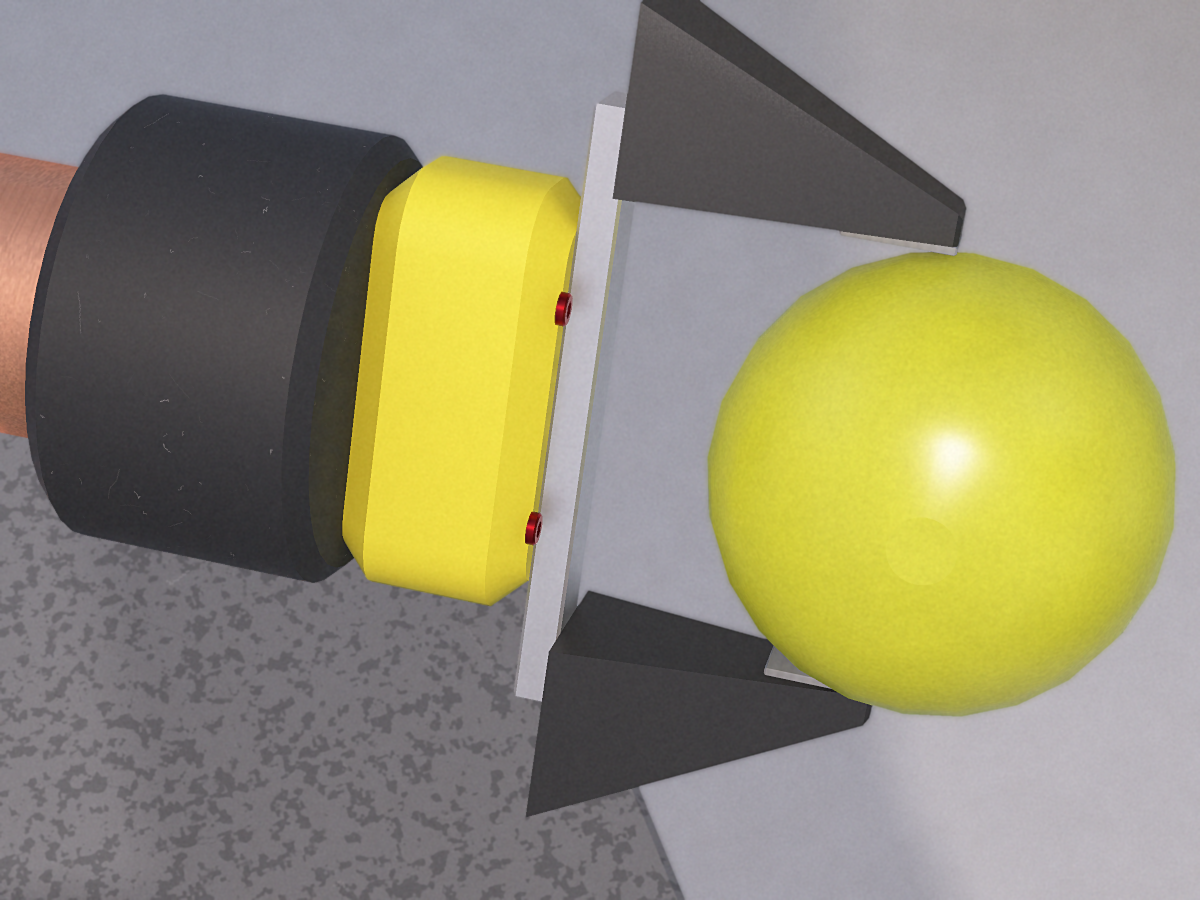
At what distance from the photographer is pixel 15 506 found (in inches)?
20.75

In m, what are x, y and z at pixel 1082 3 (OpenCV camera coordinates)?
(0.374, -0.346, 1.874)

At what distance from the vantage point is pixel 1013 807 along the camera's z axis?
149.6 cm

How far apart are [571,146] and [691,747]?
4.742 ft

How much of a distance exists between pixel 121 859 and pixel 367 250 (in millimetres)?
181

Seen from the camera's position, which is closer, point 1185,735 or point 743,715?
point 743,715

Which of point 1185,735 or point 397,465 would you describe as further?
point 1185,735

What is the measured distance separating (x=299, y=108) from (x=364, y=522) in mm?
1476

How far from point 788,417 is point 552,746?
7.0 cm

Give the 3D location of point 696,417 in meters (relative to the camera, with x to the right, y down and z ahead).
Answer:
(0.066, -0.022, 1.653)

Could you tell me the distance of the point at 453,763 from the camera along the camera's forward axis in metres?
0.495

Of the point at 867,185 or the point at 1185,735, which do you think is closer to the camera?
the point at 867,185

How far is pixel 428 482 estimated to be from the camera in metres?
0.357

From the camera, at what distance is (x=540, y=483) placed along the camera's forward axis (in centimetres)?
36.2

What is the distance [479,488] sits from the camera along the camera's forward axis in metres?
0.356

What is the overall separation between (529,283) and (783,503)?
0.050 meters

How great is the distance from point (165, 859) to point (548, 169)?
4.342 feet

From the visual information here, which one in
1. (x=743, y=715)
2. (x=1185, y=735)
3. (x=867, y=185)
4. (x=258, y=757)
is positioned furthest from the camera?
(x=1185, y=735)

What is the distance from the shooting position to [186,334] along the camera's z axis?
339mm

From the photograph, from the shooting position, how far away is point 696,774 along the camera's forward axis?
1.505 meters

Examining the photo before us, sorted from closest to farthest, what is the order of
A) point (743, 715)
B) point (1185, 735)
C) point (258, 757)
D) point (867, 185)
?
1. point (867, 185)
2. point (743, 715)
3. point (258, 757)
4. point (1185, 735)

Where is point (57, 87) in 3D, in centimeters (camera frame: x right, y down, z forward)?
(-40.5, -27.1, 180.9)

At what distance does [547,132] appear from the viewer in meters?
1.793
